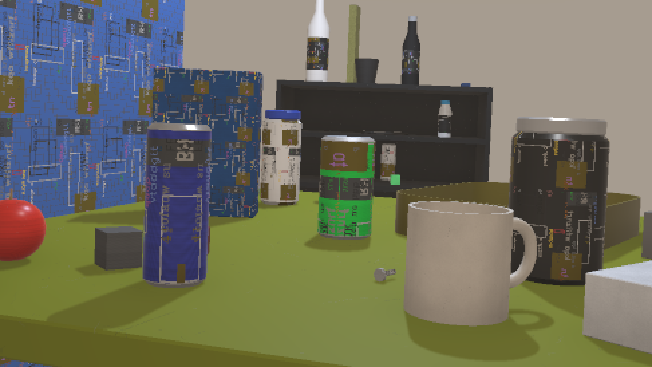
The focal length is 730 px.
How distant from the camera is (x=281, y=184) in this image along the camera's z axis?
1.177 meters

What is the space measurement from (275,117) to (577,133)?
1.973 feet

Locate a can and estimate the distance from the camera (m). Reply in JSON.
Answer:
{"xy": [346, 188], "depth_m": 0.867}

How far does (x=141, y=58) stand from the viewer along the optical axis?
1.350 metres

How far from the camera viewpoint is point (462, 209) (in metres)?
0.597

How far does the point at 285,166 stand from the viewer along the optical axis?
1176 millimetres

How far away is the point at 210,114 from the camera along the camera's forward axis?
101.4cm

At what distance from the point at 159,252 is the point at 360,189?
33.0 cm

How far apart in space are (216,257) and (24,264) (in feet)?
0.580

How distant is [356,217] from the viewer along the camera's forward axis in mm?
873

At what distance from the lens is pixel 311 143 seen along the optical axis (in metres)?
2.747

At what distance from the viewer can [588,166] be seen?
661mm

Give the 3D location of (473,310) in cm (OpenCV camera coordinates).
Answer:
(10.5, 9.0, 52.8)

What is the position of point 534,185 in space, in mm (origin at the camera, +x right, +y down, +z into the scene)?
(192, 2, 673)
